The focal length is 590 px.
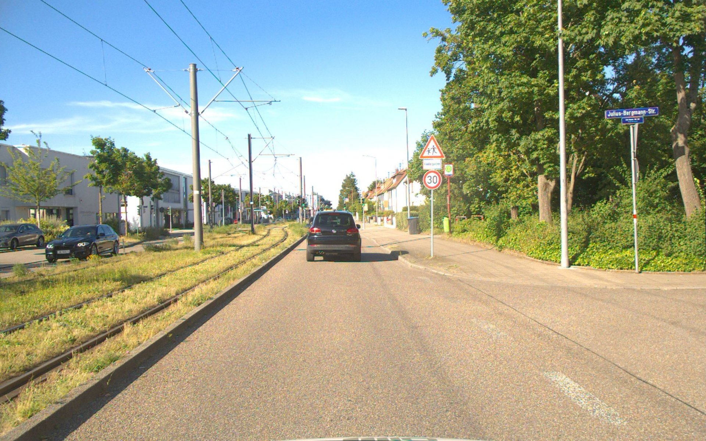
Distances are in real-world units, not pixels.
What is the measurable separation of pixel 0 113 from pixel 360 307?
19.0m

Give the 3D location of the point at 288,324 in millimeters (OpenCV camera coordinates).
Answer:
(-1001, 1465, 8469)

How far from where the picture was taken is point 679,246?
48.9 ft

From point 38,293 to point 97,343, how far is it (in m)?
5.46

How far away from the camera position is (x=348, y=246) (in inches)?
747

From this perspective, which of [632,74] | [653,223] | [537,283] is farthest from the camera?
[632,74]

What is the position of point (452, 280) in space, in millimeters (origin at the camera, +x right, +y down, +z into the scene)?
(2210, 1437, 14073)

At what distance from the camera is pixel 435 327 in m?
8.31

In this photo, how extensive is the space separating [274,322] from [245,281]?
15.4 feet

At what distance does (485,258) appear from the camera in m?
17.7

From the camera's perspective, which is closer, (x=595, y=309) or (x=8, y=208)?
(x=595, y=309)

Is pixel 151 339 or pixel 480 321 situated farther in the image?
pixel 480 321

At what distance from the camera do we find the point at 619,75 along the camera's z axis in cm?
2079

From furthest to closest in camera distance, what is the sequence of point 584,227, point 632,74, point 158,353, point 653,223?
point 632,74 > point 584,227 > point 653,223 > point 158,353

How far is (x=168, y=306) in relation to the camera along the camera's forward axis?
32.7 feet

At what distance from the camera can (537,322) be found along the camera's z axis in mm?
8702

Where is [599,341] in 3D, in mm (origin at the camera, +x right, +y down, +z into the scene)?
(2970, 1463, 7316)

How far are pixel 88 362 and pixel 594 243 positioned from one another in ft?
44.4

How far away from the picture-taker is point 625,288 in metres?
12.1

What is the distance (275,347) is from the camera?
704cm

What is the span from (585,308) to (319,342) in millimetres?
4941

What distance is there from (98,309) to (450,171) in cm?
2242
